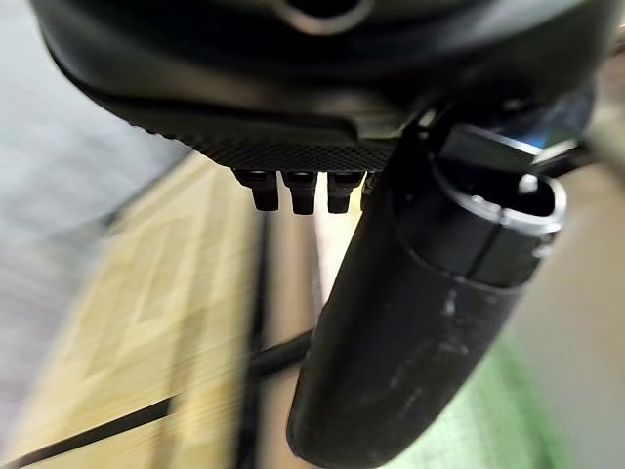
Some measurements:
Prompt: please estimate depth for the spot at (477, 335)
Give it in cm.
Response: Approximately 6 cm.

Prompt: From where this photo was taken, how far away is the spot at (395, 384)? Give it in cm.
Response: 7 cm.

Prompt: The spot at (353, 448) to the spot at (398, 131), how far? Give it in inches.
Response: The distance is about 3 in.

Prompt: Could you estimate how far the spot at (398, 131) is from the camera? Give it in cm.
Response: Close to 5 cm.

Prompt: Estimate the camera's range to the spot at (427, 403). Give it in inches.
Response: Approximately 3 in.

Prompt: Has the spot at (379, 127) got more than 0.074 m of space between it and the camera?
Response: no

